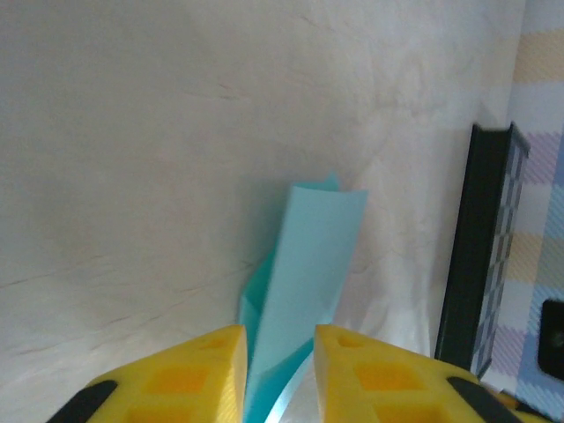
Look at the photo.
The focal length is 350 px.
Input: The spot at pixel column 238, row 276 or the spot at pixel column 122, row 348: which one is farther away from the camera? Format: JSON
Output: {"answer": "spot at pixel column 238, row 276"}
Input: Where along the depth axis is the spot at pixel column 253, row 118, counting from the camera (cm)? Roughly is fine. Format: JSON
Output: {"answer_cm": 16}
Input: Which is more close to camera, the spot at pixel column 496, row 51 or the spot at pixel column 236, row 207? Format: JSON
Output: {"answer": "spot at pixel column 236, row 207"}
